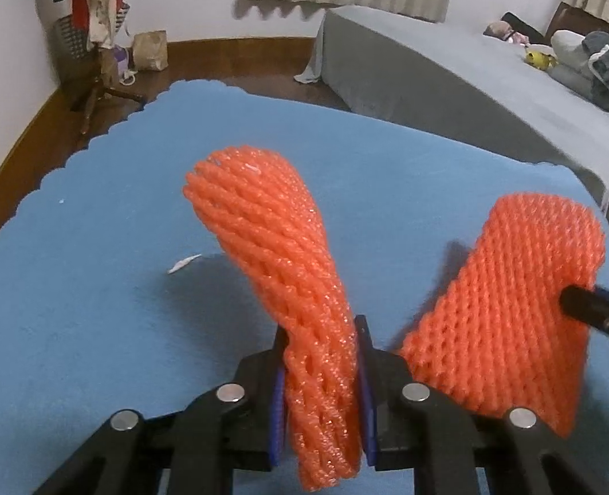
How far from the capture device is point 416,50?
3.533ft

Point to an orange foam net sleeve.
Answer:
(276, 247)

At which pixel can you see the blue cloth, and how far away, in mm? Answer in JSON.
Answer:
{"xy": [64, 304], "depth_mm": 177}

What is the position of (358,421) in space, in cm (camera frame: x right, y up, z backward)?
(1.4, -4.6, -8.3)

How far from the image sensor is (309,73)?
185.2 cm

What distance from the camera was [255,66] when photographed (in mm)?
2012

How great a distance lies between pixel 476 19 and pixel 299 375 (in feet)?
10.71

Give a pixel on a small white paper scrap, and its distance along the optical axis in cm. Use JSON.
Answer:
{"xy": [184, 263], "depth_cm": 21.0}

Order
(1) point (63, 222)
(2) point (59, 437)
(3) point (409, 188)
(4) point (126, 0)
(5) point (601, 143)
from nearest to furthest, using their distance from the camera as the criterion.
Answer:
(2) point (59, 437)
(1) point (63, 222)
(3) point (409, 188)
(5) point (601, 143)
(4) point (126, 0)

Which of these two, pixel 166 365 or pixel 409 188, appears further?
pixel 409 188

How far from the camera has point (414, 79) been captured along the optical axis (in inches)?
43.84

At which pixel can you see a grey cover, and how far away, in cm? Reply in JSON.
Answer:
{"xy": [465, 86], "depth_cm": 88.8}

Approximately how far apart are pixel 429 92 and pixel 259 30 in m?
1.51

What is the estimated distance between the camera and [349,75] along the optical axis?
60.86 inches

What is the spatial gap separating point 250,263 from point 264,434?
2.04 inches

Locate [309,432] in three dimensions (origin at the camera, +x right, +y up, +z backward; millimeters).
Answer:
(1, -48, -81)

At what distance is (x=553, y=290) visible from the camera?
149mm

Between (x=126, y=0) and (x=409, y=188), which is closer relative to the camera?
(x=409, y=188)

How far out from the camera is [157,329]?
177mm

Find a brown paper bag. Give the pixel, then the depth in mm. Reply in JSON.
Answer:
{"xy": [150, 52], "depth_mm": 1770}

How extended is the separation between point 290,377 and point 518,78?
1.37 m

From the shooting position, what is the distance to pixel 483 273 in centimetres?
17.6
